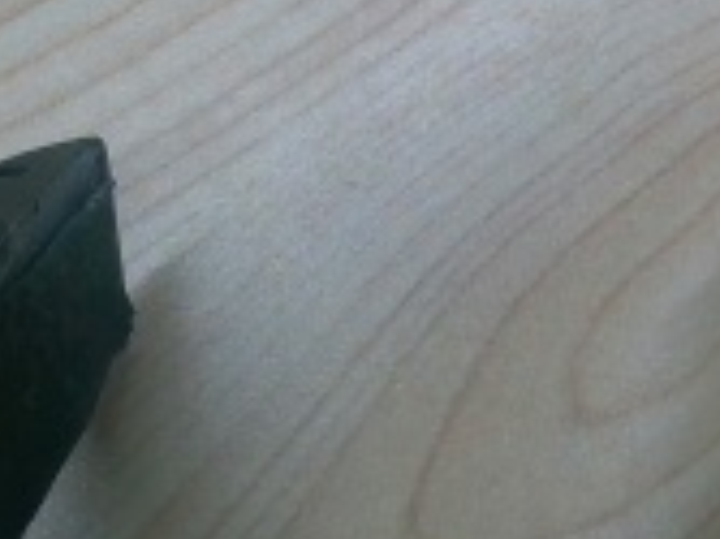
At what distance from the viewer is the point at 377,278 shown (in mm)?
117

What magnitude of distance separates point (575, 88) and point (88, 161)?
2.57 inches

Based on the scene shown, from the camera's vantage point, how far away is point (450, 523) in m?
0.111

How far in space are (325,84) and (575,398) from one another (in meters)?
0.052

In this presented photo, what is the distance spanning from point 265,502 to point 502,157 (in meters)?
0.052

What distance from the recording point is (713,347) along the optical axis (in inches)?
4.56

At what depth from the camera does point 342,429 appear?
0.369ft

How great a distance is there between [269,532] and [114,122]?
55 mm

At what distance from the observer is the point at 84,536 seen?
11.1 cm

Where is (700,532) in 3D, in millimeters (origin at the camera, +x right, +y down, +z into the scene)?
(41, 31, 111)

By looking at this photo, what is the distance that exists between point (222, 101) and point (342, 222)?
2.3 cm

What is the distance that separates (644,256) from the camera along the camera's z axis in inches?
4.65

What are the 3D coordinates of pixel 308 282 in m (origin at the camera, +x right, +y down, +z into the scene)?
(-0.006, 0.001, 0.117)

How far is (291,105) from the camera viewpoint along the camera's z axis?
12.2 centimetres

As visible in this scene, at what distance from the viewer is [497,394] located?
113mm

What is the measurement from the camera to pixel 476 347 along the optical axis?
0.114 meters

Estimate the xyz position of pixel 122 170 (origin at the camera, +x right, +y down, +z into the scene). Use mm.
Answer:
(-30, -13, 121)

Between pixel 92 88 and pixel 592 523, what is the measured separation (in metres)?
0.083
